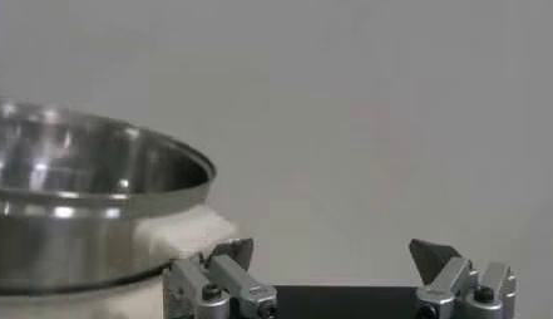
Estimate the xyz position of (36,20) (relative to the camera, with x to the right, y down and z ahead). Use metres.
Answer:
(-0.455, -0.265, 0.831)

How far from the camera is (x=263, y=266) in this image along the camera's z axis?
2.173 feet

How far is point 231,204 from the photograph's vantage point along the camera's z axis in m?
0.678

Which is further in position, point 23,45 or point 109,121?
point 23,45

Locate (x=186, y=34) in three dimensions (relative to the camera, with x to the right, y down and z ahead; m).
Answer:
(-0.145, -0.203, 0.690)

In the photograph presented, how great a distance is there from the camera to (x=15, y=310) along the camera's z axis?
0.293 meters

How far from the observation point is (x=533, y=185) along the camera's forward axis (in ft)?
1.606

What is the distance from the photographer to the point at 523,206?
49.6cm

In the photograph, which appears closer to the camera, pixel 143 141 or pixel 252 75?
pixel 143 141

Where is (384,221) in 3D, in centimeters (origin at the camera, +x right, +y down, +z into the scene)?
(15.3, 8.7, 57.5)

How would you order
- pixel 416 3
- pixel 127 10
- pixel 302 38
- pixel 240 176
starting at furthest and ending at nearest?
pixel 127 10 → pixel 240 176 → pixel 302 38 → pixel 416 3

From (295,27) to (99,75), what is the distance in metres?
0.385

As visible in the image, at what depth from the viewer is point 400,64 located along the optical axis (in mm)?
548

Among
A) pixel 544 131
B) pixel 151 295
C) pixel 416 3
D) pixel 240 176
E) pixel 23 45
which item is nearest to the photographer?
pixel 151 295

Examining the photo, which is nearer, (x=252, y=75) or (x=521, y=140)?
(x=521, y=140)

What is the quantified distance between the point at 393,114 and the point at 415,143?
0.050 m

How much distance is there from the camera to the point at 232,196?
0.676 metres

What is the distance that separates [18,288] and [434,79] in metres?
0.487

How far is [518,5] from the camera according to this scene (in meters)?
0.483

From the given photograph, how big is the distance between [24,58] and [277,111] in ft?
1.819

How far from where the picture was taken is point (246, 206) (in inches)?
26.36

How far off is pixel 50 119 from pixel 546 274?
0.620m

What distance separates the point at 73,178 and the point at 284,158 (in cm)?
28.1
